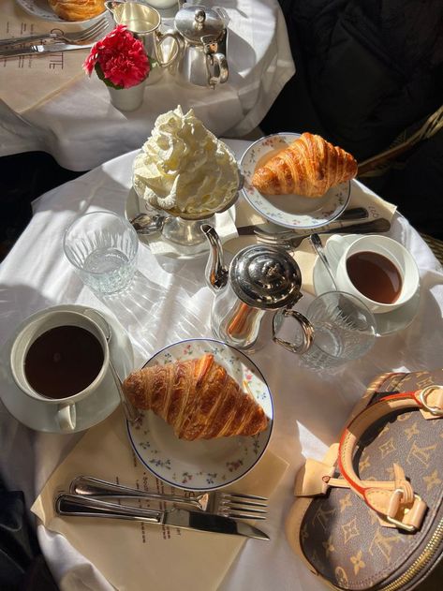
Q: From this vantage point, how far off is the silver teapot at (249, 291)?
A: Roughly 63.9cm.
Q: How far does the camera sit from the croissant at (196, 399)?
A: Roughly 65.8cm.
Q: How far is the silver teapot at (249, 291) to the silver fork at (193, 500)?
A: Roughly 22.3cm.
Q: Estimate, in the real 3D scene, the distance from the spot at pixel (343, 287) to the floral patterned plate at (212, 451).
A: Roughly 23.6cm.
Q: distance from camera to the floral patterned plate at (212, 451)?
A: Roughly 70.2cm.
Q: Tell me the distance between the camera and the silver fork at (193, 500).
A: Roughly 68.4cm.
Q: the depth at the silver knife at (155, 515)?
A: Roughly 67.7cm.
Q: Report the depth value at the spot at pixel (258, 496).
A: Roughly 69.5cm.
